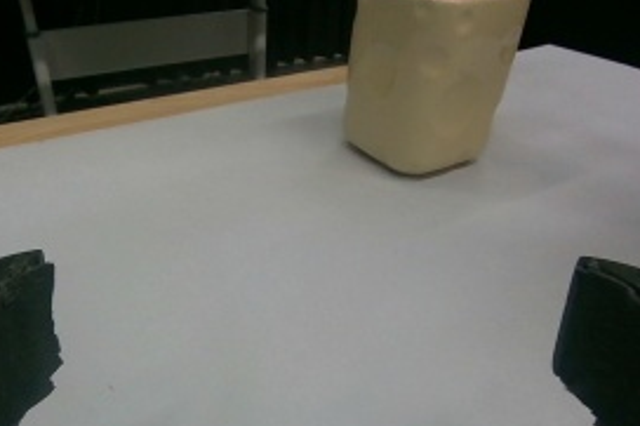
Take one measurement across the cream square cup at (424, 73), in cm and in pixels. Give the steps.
True span ~ 10.0 cm
Opposite edges: (348, 63), (504, 84)
Span in pixels = sqrt((504 - 348)**2 + (84 - 63)**2) = 157 px
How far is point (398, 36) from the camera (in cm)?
29.8
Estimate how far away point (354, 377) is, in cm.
20.9
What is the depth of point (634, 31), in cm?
79.7
